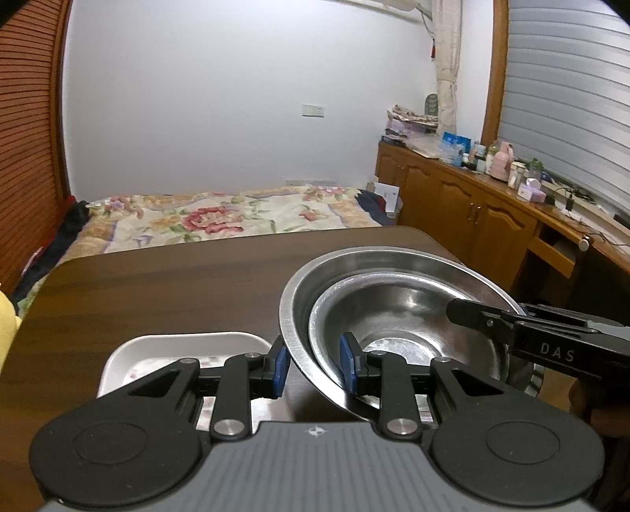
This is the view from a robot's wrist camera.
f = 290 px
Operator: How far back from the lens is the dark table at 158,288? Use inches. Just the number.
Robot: 13.1
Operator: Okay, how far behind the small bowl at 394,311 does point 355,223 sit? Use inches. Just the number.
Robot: 39.5
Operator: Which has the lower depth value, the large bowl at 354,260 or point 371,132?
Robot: large bowl at 354,260
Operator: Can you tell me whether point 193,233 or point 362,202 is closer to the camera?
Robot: point 193,233
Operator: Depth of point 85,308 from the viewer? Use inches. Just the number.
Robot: 11.1
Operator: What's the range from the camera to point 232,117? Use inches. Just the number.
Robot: 69.4
